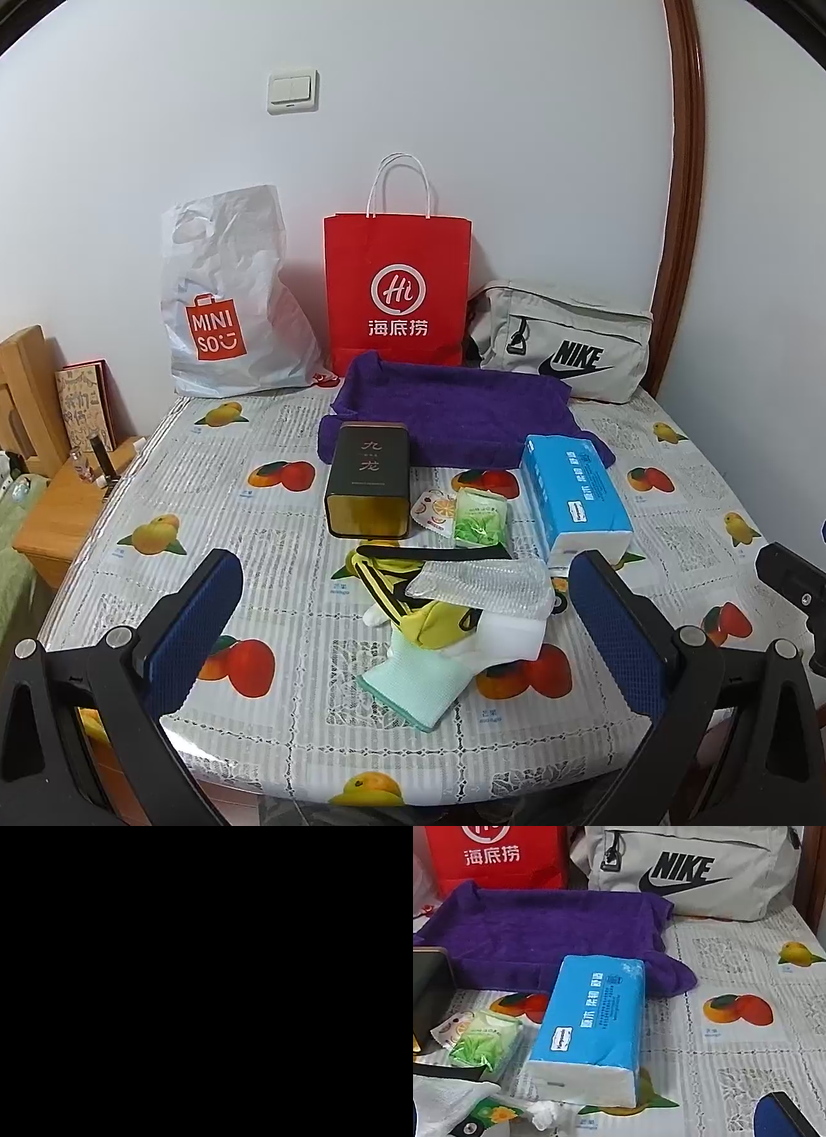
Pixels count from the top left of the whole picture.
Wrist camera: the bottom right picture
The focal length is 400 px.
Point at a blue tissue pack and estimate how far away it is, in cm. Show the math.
Position in the image: (592, 1028)
Endpoints: (542, 1024), (642, 1036)
Span in the image = sqrt((642 - 542)^2 + (1036 - 1024)^2) = 101 px
Physical span ≈ 8.9 cm
Depth = focal length * physical span / span in the image = 400 * 8.9 / 101 = 35.2 cm
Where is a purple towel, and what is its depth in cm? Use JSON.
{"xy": [540, 931], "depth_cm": 58.9}
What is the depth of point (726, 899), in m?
0.587
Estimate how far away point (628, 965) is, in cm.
41.7
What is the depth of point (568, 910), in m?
0.630
